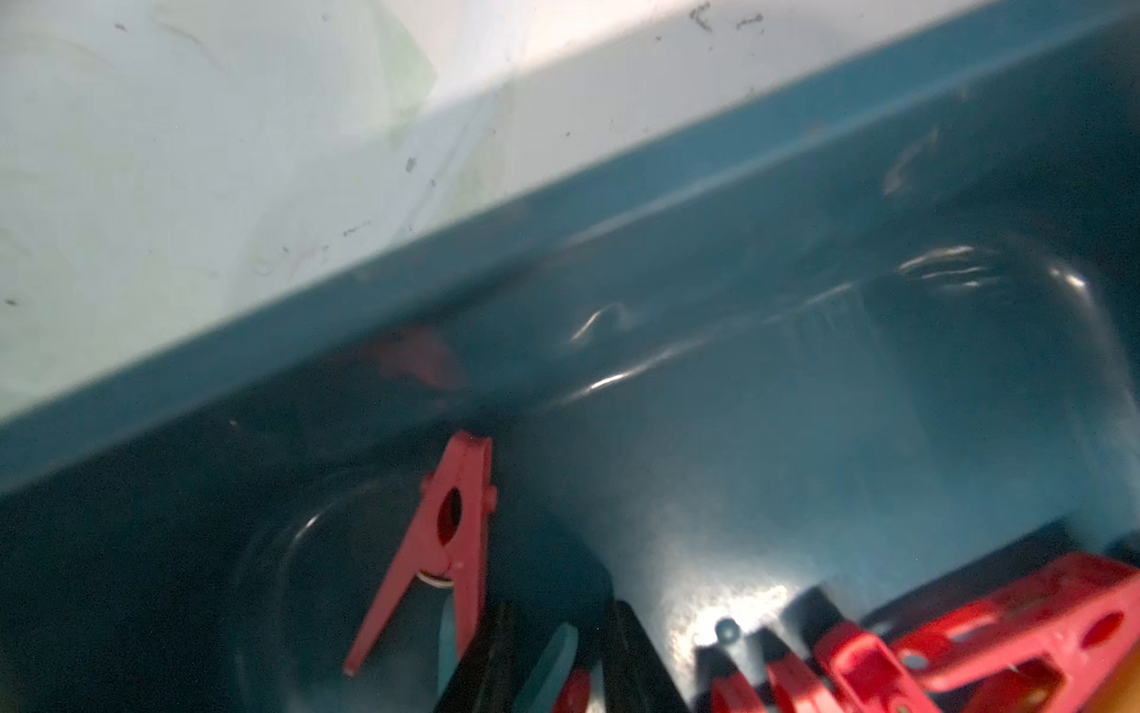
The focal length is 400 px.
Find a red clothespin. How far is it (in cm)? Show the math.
Pixel: (445, 545)
Edge pixels: (399, 549), (485, 586)
Apparent span = √((485 - 399)² + (586 - 549)²) = 94 px
Actual span ≈ 2.1 cm
Depth = focal length × actual span / apparent span = 400 × 2.1 / 94 = 8.9 cm
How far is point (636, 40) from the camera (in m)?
0.097
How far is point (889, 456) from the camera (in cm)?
9.2
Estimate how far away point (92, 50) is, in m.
0.095
